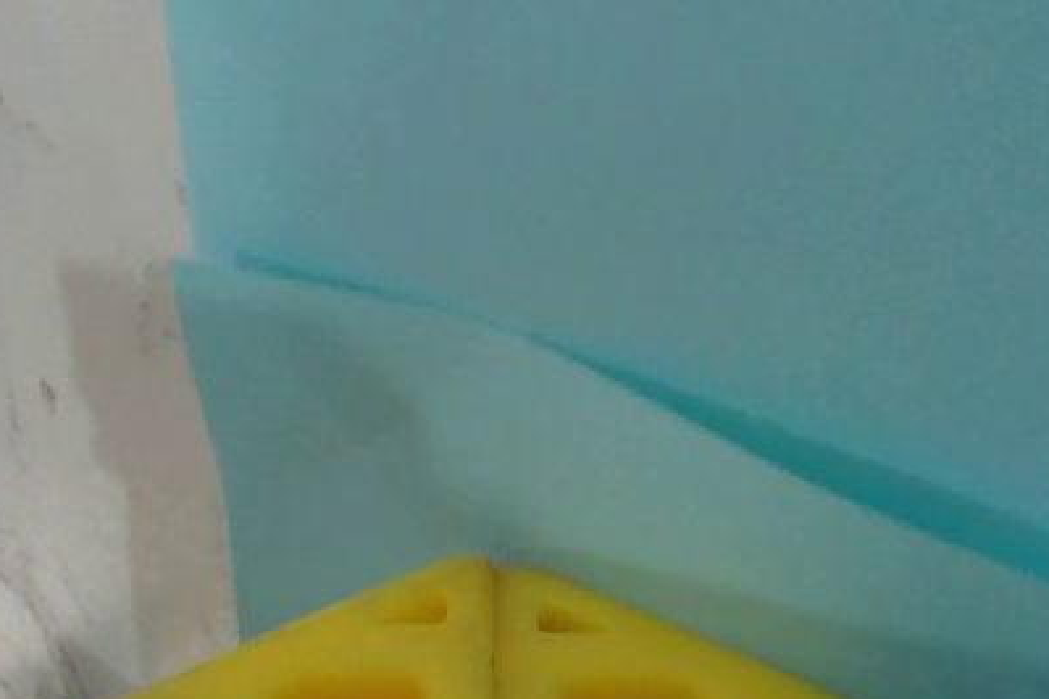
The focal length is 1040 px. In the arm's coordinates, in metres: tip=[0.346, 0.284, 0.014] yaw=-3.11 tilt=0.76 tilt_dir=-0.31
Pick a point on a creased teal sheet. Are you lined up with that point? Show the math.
Creased teal sheet: pixel (393, 434)
Where the gripper would land if lowered vertically: (508, 609)
Gap right in the picture ≈ -0.013 m
Gap up in the picture ≈ 0.014 m
Picture right, in the arm's axes = (cos(yaw), sin(yaw)) = (cos(-3.11), sin(-3.11)) = (-1.000, -0.032)
Picture up, in the arm's axes = (-sin(yaw), cos(yaw)) = (0.032, -1.000)
Move = gap right · picture right + gap up · picture up = -0.013 · (-1.000, -0.032) + 0.014 · (0.032, -1.000) = (0.013, -0.014) m
Goal = tip + move = (0.346, 0.284) + (0.013, -0.014) = (0.359, 0.270) m
Length of the move = √(0.013² + (-0.014)²) = 0.019 m
Lined up (within 0.02 m)? 0.019 < 0.02, so yes
